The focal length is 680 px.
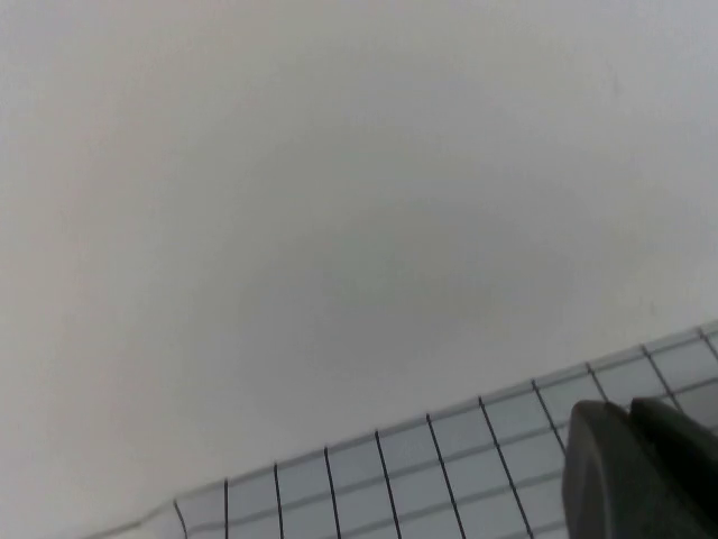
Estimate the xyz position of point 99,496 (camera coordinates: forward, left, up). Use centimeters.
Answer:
(61.7, 23.1, -19.7)

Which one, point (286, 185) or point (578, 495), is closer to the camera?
point (578, 495)

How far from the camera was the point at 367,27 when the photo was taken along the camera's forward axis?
356mm

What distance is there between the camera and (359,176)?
0.421 metres

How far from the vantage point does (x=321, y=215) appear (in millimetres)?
437

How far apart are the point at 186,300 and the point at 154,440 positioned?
0.553ft

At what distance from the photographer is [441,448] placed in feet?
1.933

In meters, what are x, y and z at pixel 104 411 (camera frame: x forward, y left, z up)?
(0.538, 0.197, -0.105)

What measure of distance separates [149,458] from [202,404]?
8.4 centimetres

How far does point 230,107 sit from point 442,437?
0.354 meters

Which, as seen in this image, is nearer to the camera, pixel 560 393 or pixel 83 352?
pixel 83 352

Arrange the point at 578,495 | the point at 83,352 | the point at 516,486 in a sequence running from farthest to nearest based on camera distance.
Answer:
the point at 516,486 → the point at 83,352 → the point at 578,495

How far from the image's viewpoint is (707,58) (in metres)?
0.405

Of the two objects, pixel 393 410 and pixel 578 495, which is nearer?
pixel 578 495

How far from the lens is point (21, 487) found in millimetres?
589

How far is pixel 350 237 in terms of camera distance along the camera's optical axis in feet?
1.491

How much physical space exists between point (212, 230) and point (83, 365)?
0.158 metres

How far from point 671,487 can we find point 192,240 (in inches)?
15.08

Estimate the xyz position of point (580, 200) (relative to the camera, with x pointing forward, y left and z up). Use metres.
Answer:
(0.467, -0.155, 0.054)

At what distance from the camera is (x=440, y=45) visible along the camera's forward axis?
0.370 meters

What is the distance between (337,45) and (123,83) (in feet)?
0.372

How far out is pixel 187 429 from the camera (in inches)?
22.55

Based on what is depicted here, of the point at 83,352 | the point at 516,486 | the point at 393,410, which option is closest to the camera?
the point at 83,352
